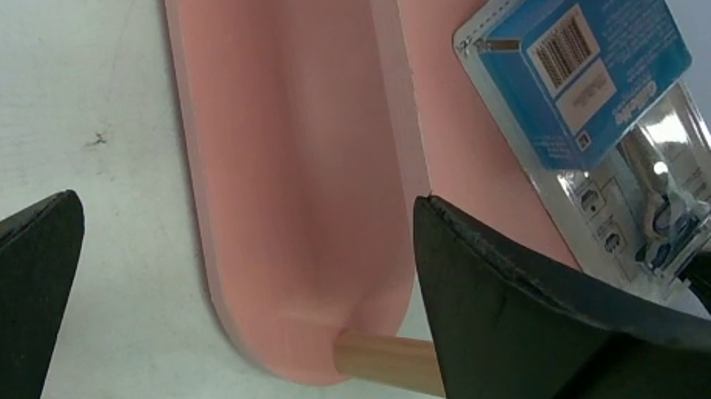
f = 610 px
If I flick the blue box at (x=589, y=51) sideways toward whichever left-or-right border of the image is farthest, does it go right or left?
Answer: left
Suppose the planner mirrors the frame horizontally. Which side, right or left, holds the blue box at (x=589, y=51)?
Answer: left
